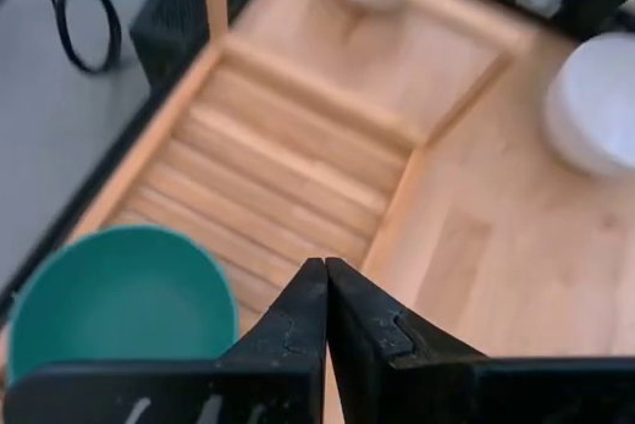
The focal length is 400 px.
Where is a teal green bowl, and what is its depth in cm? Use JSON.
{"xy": [126, 299], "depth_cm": 32.2}
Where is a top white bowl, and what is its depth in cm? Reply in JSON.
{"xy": [612, 99], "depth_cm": 43.1}
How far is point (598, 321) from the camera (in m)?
0.389
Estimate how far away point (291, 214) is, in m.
0.378
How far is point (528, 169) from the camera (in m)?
0.432
